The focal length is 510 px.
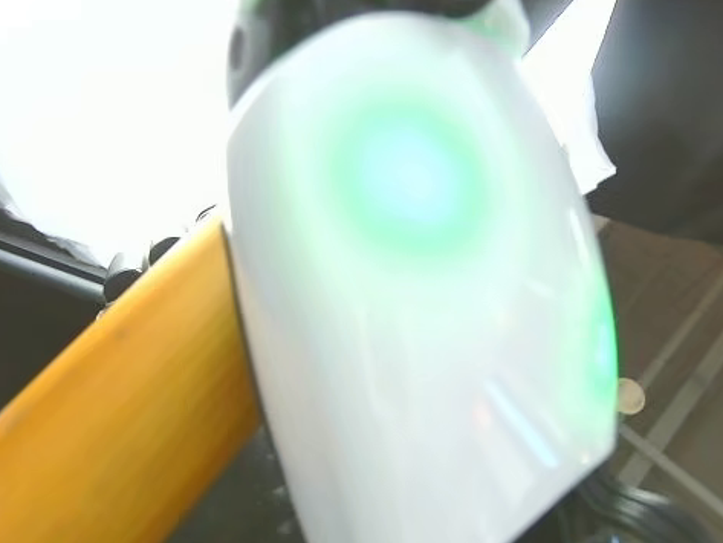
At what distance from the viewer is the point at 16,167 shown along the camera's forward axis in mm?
272

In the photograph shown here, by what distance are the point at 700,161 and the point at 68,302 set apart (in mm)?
995

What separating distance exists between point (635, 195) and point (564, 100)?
51.9 centimetres

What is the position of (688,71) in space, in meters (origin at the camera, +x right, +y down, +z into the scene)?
(0.485, -0.299, 0.744)

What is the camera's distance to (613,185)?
1.01 metres

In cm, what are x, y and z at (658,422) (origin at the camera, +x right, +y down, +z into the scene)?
(147.0, 74.3, 233.1)

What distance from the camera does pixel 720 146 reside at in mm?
848

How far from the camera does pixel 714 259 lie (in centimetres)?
271.9

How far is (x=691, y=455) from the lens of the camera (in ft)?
7.56

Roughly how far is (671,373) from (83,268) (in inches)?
108.72

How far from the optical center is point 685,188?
3.146 feet

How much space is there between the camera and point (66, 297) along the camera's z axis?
1.221 ft

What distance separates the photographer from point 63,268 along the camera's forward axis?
0.37 metres

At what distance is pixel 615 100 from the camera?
2.602 ft

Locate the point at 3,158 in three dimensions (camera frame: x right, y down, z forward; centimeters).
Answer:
(-17.8, -5.6, 26.5)
